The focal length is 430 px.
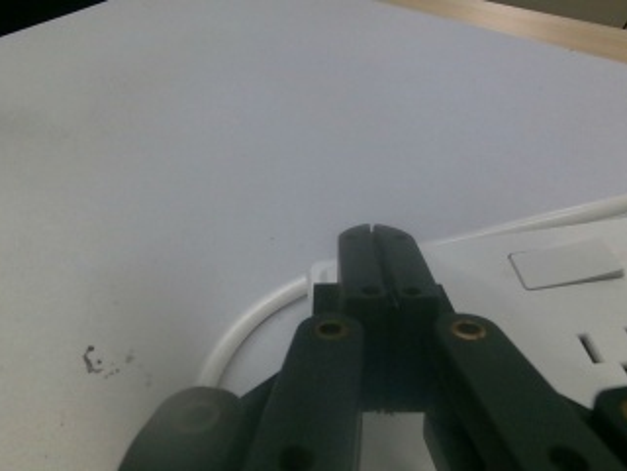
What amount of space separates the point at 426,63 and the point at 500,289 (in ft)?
0.63

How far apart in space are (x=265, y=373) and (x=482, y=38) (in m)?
0.26

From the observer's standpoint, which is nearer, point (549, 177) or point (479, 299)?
point (479, 299)

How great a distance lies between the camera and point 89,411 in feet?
0.45

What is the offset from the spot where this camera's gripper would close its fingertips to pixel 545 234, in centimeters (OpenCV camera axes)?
(5.9, -0.9, 1.9)

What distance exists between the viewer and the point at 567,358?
3.92 inches

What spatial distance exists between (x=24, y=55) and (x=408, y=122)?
31.5 cm

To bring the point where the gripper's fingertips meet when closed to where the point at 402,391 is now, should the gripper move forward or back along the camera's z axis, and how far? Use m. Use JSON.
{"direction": "back", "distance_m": 0.035}

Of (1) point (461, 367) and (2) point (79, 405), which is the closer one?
(1) point (461, 367)

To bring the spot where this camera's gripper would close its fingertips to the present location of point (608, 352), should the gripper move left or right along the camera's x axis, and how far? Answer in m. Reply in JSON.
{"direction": "right", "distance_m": 0.060}

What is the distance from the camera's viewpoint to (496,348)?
6.4cm

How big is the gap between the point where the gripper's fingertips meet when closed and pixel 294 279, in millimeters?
55

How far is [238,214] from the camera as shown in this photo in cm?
19.1

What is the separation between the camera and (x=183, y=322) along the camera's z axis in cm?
15.5

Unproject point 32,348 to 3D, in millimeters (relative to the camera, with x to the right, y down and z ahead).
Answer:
(-100, 40, 156)

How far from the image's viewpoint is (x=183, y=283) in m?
0.17

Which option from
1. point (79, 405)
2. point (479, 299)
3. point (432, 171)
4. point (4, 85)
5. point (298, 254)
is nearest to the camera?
point (479, 299)

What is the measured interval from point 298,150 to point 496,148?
0.319 ft

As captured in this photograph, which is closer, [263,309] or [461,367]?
[461,367]

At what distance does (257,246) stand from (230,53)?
0.624 ft

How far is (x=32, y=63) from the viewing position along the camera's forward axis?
0.33 metres

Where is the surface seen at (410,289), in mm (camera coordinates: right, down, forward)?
(19, 10, 80)

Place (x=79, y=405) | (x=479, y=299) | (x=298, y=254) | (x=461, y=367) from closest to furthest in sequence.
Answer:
(x=461, y=367) < (x=479, y=299) < (x=79, y=405) < (x=298, y=254)

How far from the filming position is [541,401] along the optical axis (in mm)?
53

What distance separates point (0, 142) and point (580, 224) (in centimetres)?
30.2

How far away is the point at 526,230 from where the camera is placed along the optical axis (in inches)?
5.30

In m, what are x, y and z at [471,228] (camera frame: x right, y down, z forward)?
(0.064, -0.003, 0.168)
